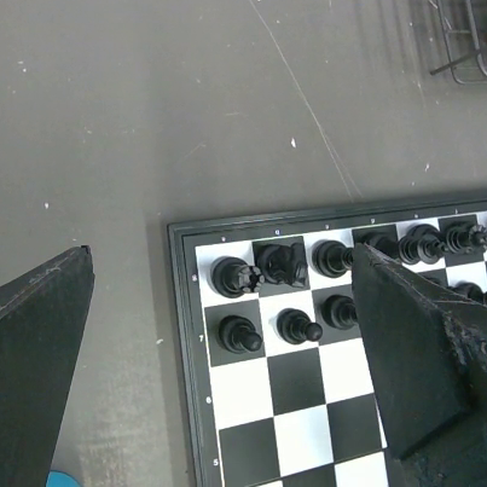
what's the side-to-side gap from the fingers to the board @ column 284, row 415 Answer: To line the gripper up with the board @ column 284, row 415, it needs to move 4.0cm to the right.
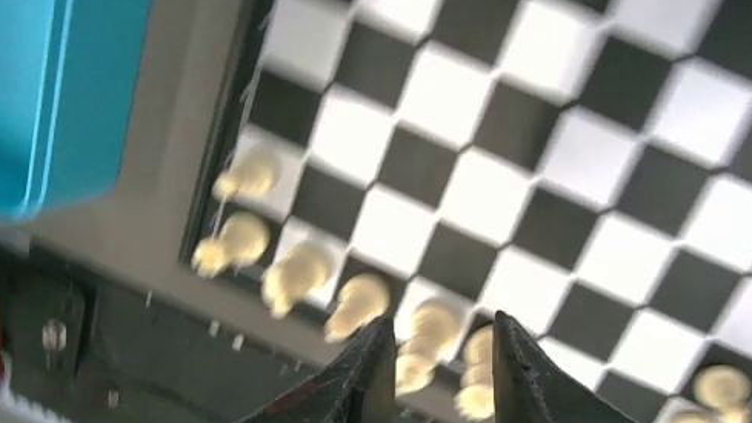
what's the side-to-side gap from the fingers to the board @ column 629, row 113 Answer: To line the gripper up with the board @ column 629, row 113, it needs to move 7.8cm to the right.
